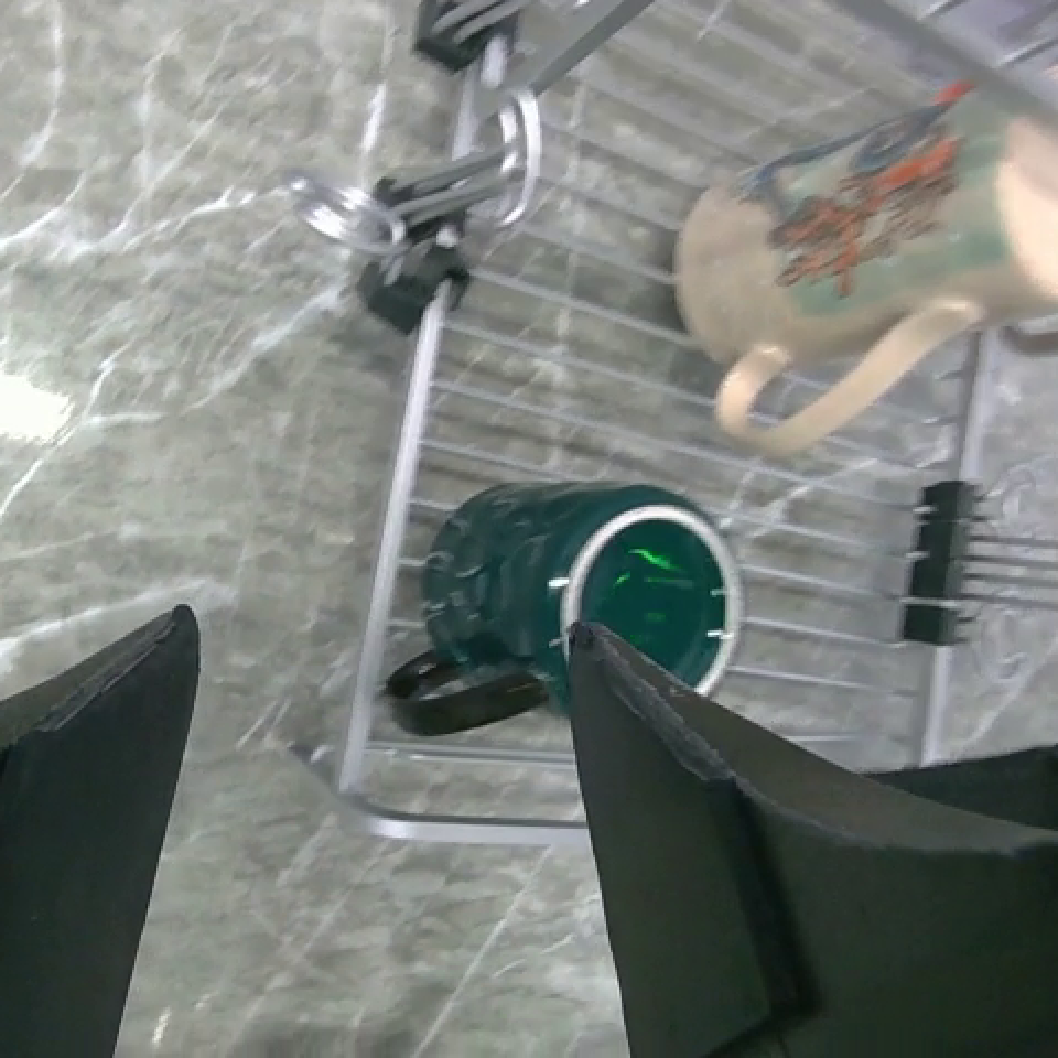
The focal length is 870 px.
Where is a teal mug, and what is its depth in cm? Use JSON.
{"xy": [596, 594], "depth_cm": 28.4}
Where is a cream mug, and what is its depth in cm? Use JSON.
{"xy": [884, 221], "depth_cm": 29.0}
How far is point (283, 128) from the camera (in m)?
0.35
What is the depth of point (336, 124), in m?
0.36
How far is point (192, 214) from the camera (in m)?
0.34
